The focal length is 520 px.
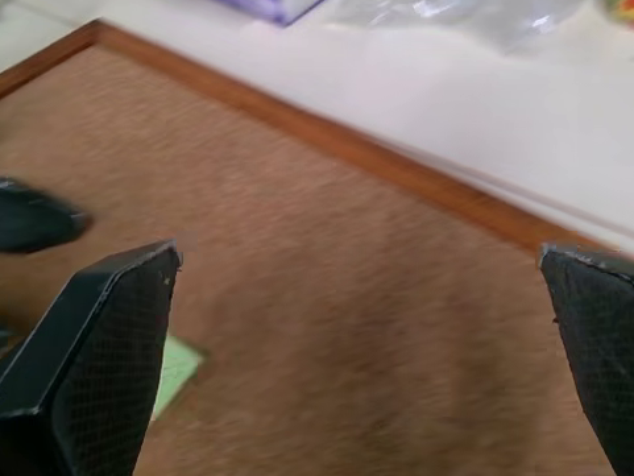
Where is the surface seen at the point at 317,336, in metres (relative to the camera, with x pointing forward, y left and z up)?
(0.175, 0.000, -0.033)

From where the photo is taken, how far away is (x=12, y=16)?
1.211 feet

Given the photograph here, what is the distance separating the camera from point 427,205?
206 millimetres

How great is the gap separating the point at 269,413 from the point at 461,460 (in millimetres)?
58

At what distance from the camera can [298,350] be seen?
0.173 metres

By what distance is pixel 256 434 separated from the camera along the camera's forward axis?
0.158 m

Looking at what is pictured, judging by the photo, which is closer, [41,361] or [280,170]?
[41,361]

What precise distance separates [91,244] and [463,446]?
0.158 meters

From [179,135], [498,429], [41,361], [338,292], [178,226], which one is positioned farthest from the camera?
[179,135]

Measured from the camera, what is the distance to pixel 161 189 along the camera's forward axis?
227mm

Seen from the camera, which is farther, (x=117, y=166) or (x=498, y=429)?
(x=117, y=166)

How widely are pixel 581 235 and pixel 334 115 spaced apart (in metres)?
0.134

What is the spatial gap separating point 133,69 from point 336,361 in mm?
213

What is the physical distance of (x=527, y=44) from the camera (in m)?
0.283

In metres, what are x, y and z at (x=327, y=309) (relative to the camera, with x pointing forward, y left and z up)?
(0.182, -0.004, -0.025)

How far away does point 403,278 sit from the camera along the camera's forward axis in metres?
0.186

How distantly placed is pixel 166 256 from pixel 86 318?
0.103 feet

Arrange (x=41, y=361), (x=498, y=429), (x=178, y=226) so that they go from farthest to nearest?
(x=178, y=226) > (x=498, y=429) > (x=41, y=361)

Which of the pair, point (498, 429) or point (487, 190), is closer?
point (498, 429)

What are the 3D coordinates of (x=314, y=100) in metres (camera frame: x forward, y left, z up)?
(0.277, 0.001, 0.074)

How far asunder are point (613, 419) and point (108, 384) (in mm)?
73

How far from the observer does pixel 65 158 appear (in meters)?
0.247

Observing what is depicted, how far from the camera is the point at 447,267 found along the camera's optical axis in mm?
187
